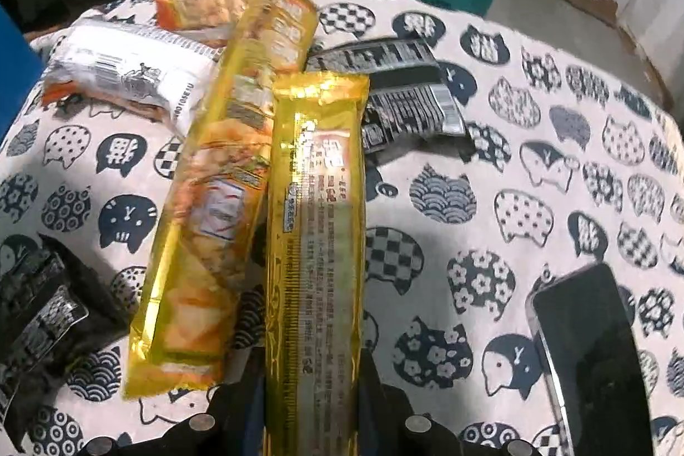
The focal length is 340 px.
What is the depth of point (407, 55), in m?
0.158
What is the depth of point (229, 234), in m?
0.137
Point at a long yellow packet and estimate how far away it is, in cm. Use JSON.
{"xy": [317, 179], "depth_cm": 11.2}
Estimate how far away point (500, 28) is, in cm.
18.1
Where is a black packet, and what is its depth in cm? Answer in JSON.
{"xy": [409, 96], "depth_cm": 15.6}
